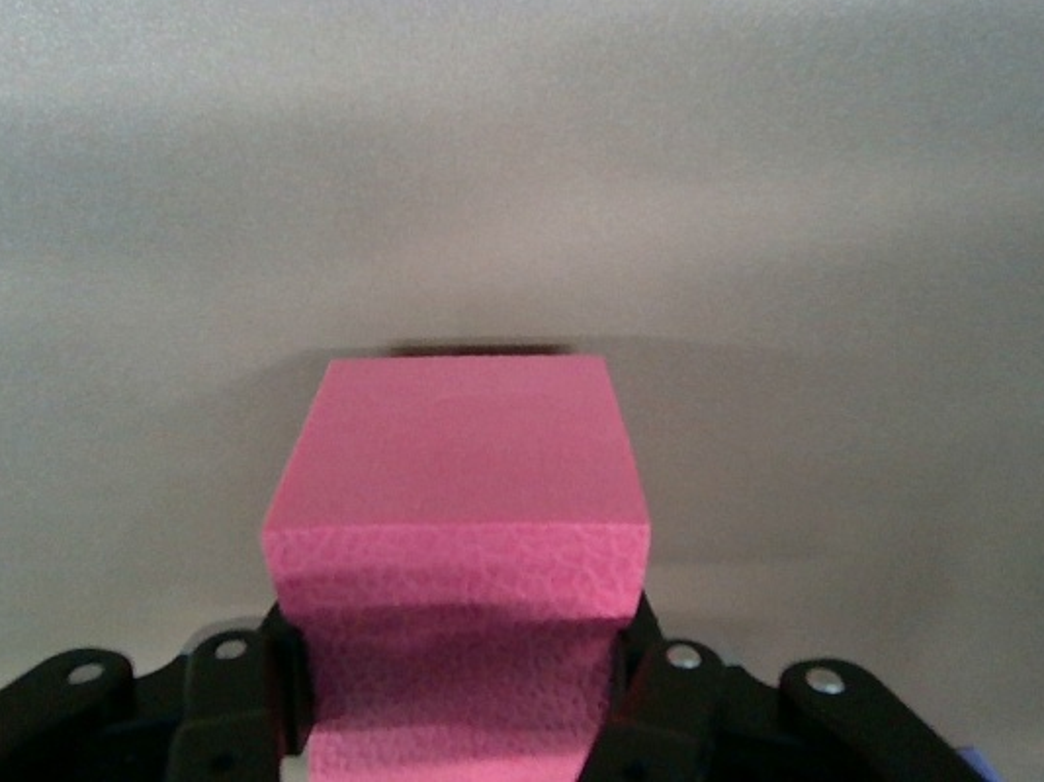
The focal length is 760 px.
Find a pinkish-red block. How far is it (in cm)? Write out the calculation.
Pixel: (458, 532)
Edges: (270, 568), (644, 568)
Apparent size = 644 − 270 = 374 px
True size ≈ 5.8 cm
Depth = focal length × true size / apparent size = 760 × 5.8 / 374 = 11.8 cm
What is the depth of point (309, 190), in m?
0.165
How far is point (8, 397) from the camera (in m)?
0.183
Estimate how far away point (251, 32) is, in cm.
15.2
